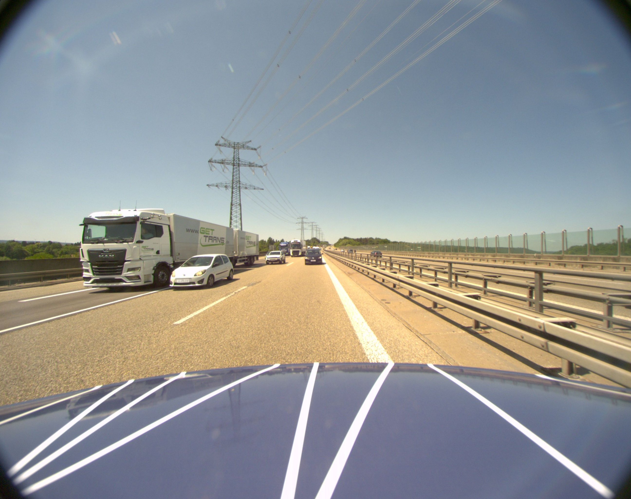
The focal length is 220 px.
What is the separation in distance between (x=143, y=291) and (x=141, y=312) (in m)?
4.62

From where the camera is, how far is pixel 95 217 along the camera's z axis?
9436 mm

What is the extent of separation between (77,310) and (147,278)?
9.49 feet

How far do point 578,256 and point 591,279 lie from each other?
10576 millimetres

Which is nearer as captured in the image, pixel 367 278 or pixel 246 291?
pixel 246 291

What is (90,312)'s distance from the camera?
22.2 feet

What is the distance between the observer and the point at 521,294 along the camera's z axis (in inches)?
223

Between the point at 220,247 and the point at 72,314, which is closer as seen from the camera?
the point at 72,314

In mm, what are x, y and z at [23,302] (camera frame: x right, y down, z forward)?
(-11349, 1952, 8559)

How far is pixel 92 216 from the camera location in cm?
945

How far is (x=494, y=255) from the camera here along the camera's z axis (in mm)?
30252

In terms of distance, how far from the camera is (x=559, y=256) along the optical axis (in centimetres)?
2222

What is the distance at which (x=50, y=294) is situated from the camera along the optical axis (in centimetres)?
999

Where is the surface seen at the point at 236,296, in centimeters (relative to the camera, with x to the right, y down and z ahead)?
(-304, 168, 846)

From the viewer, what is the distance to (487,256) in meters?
31.4

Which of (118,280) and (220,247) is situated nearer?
(118,280)

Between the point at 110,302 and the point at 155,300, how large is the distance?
1.57 m

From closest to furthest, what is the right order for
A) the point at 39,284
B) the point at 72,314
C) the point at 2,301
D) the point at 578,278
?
the point at 72,314 < the point at 2,301 < the point at 39,284 < the point at 578,278

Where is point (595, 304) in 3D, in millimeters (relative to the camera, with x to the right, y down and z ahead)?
(5113, 968, 4071)

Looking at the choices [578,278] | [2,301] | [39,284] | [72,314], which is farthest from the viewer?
[578,278]

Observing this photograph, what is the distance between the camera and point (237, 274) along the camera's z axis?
16.2 metres

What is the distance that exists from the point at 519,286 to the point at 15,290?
20.7 metres

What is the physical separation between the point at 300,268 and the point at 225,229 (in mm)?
6809
